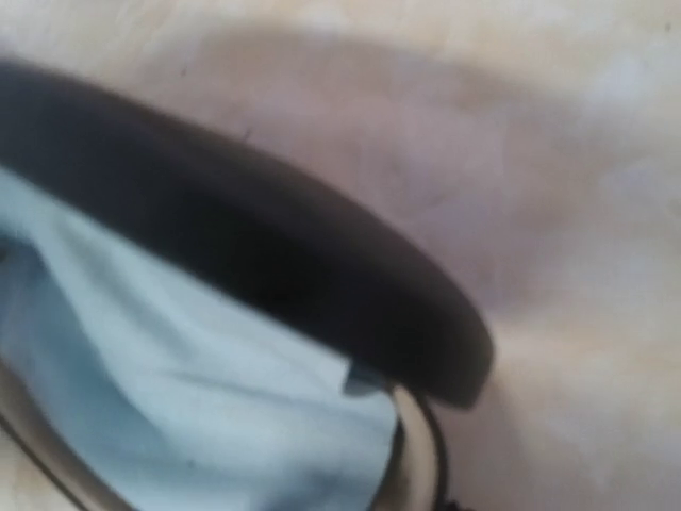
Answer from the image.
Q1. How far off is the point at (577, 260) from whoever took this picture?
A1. 9.9 centimeters from the camera.

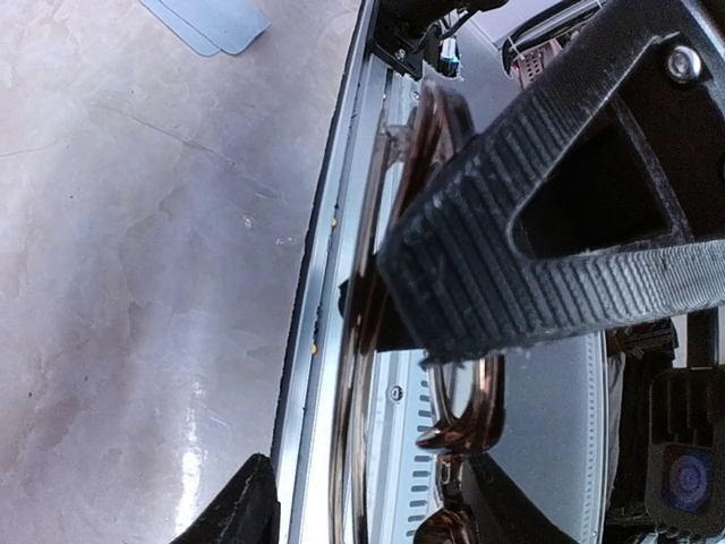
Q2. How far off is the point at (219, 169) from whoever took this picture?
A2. 21.4 centimeters from the camera.

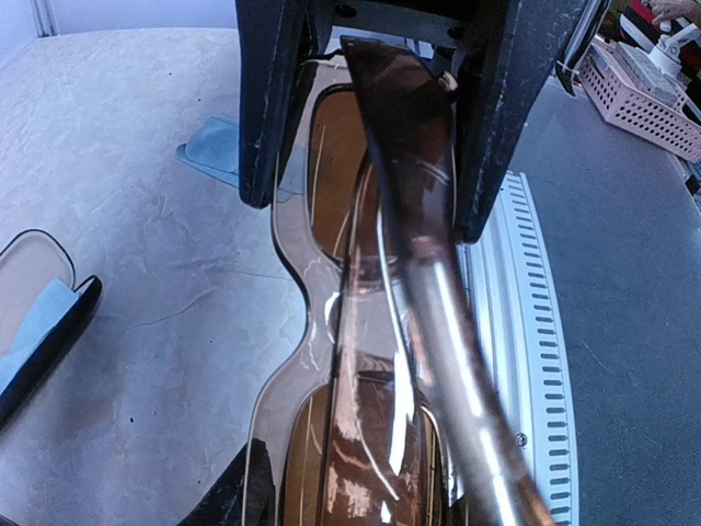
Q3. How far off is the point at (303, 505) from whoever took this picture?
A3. 6.6 centimeters from the camera.

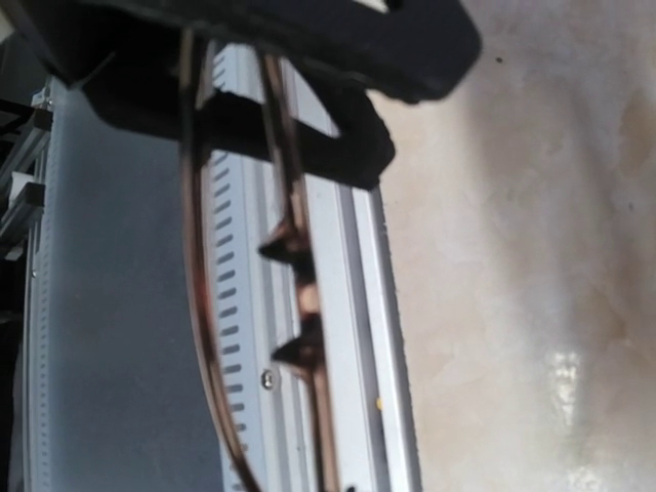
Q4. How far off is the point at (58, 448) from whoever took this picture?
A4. 48.2 centimeters from the camera.

